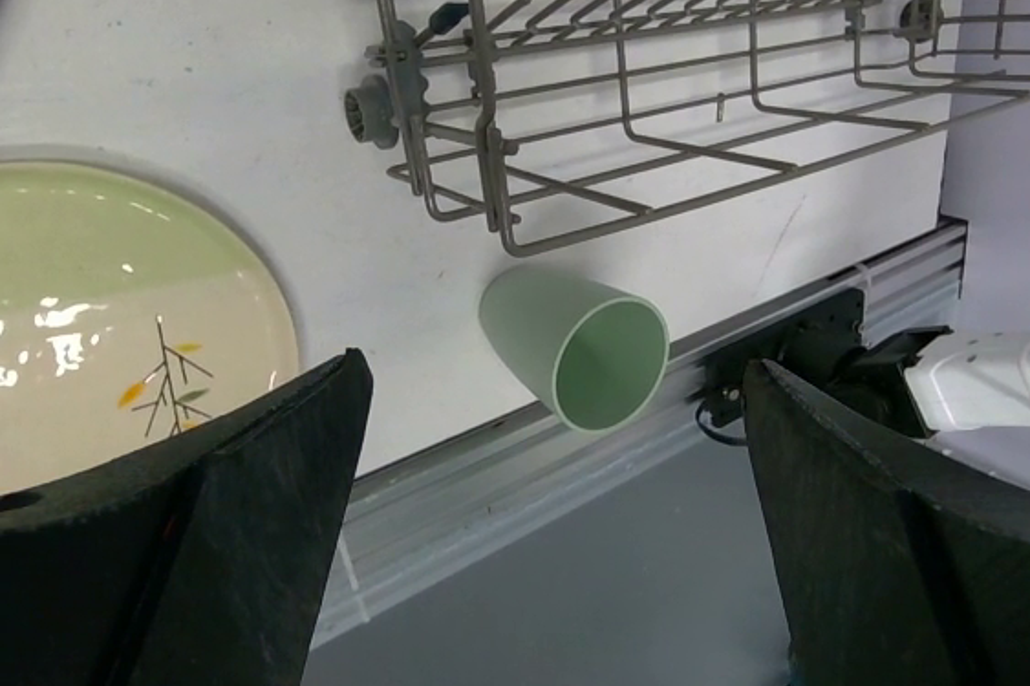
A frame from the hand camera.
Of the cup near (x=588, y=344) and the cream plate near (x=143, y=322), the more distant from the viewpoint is the cup.
